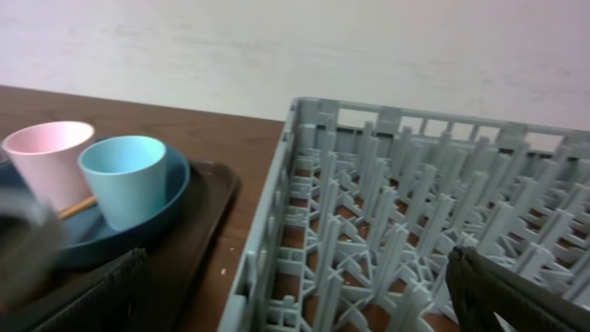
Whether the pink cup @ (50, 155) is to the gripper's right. nope
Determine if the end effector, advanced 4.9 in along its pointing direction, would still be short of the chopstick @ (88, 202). yep
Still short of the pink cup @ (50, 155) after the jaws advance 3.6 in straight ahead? yep
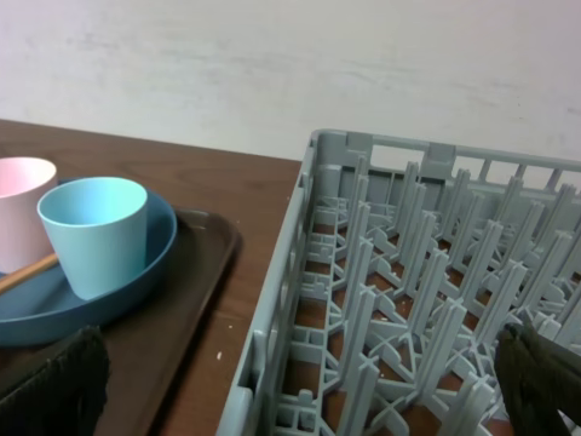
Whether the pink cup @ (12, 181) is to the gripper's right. nope
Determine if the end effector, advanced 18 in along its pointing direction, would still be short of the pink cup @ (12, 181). nope
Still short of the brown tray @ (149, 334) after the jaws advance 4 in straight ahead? yep
